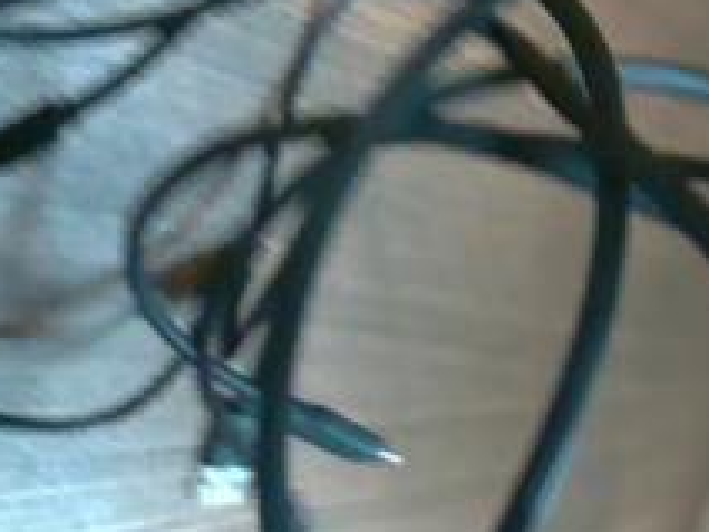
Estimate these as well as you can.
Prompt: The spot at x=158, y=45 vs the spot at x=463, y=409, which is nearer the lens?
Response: That would be the spot at x=158, y=45.

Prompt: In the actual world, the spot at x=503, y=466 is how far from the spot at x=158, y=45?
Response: Approximately 310 mm.

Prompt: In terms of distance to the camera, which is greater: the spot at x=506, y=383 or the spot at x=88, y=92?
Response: The spot at x=506, y=383.

